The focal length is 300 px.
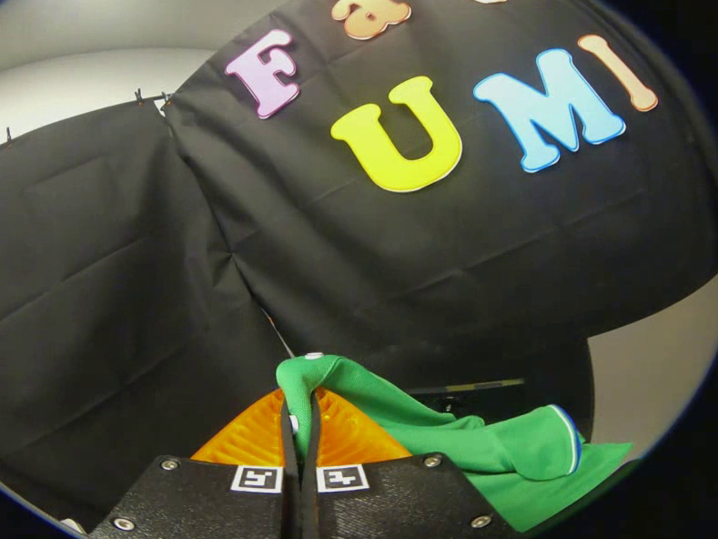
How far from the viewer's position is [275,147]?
795 mm

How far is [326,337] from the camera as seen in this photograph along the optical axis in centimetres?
89.2

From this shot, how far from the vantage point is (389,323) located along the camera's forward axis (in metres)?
0.877

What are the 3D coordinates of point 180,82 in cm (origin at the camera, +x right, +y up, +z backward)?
(-104.2, 135.5, -124.7)

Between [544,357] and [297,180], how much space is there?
98.8cm

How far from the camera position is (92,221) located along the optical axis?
1.835 ft

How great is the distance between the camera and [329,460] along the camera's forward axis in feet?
0.268

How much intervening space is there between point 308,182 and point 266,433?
803 mm

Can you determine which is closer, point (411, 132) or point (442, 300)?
point (411, 132)

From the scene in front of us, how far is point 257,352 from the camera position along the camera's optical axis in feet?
2.681

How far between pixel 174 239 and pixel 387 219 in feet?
2.039

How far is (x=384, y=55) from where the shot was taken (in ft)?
2.062

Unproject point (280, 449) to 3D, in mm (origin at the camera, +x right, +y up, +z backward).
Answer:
(-25, -75, -86)

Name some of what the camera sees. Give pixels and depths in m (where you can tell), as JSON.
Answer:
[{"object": "bare wall", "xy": [662, 379]}, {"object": "black cloth wall", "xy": [80, 287], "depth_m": 0.492}, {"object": "garment", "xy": [444, 442]}]

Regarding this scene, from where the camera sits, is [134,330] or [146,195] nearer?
[134,330]

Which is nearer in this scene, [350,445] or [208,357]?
[350,445]

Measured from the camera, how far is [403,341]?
88.1cm

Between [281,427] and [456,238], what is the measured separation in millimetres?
748
